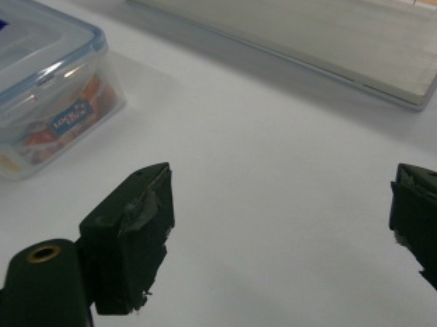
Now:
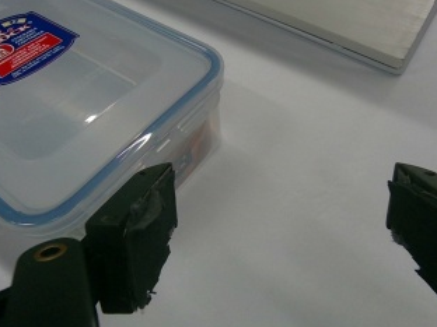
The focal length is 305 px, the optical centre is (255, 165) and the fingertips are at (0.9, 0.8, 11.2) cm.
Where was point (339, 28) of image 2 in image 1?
[360, 67]
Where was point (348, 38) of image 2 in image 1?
[368, 76]
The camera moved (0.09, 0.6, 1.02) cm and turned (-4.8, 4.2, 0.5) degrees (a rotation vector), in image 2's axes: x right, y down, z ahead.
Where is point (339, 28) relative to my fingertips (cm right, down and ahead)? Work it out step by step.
Match in image 1: (360, 67)
Lens distortion: small
Corrected for the turn = (360, 67) rotated by (4.8, -4.2, -0.5) degrees = (337, 40)
Disparity in y = 40 - 28 = 12 px
Pixels from centre = 40 - 165 = -125 px
Depth = (focal length * move down - pixels from centre * move ahead) / disparity = (305 * 0.6 - (-125) * 1.02) / 12 = (183 - (-127.5)) / 12 = 310.5 / 12 = 25.9 cm
Right of the camera: about 7.2 cm
Down from the camera: about -11.8 cm
Offset = (right, down, depth) - fingertips = (7.2, -11.8, 25.9) - (0.9, 0.8, 11.2) = (6.3, -12.6, 14.7) cm
Between the fingers? no
